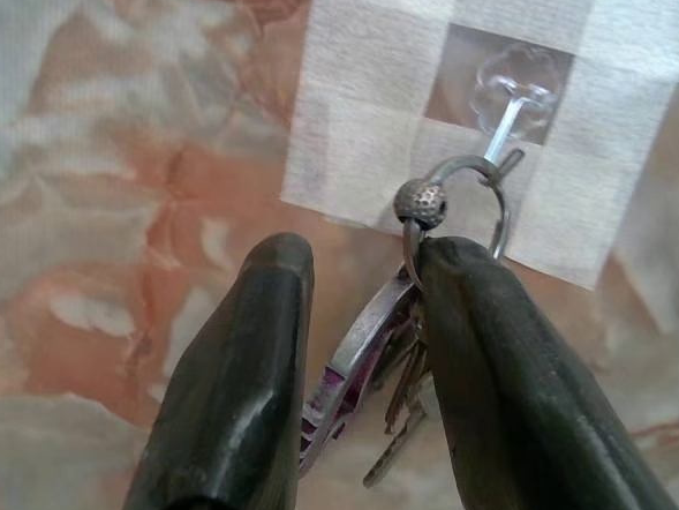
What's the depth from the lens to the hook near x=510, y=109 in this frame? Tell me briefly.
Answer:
Its depth is about 5.1 inches.
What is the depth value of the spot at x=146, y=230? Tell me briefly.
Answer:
The spot at x=146, y=230 sits about 5.4 inches away.
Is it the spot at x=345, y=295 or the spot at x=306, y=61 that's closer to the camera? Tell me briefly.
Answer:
The spot at x=306, y=61 is in front.
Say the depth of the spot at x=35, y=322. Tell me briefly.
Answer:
Its depth is about 5.3 inches.
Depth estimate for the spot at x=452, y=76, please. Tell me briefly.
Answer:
The depth is 4.9 inches.
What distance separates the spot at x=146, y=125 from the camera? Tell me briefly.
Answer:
It's 5.0 inches away.
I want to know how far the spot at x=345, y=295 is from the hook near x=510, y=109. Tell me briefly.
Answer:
I'd say 2.9 inches.
